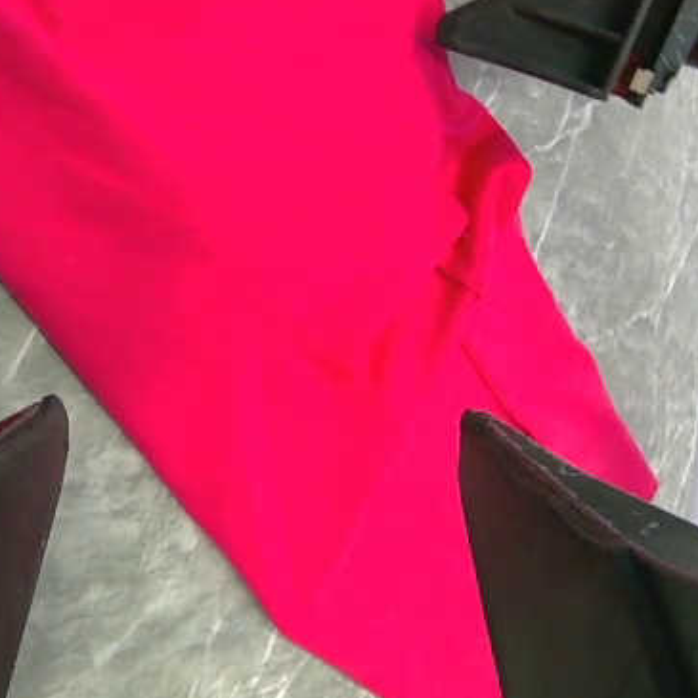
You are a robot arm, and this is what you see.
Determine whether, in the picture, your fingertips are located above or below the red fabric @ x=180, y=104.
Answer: Below.
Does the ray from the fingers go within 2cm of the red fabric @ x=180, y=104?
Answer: Nope.
